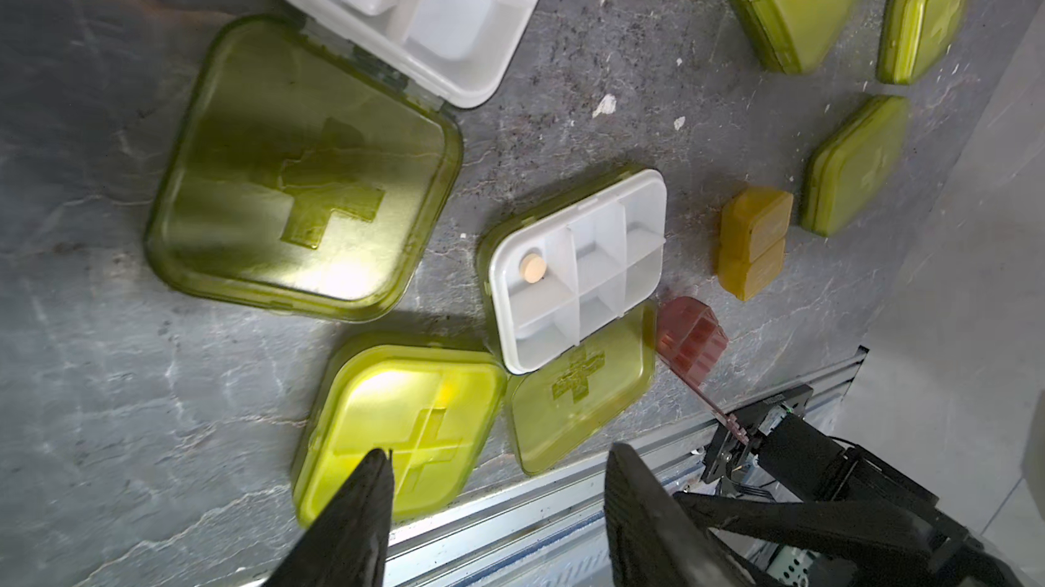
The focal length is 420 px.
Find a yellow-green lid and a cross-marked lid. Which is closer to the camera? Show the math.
Yellow-green lid: at (311, 174), depth ≈ 11.9 cm
Cross-marked lid: at (576, 394), depth ≈ 21.9 cm
Depths: 11.9 < 21.9
Closer: yellow-green lid
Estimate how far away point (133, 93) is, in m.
0.095
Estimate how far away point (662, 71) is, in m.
0.182
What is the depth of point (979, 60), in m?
0.418
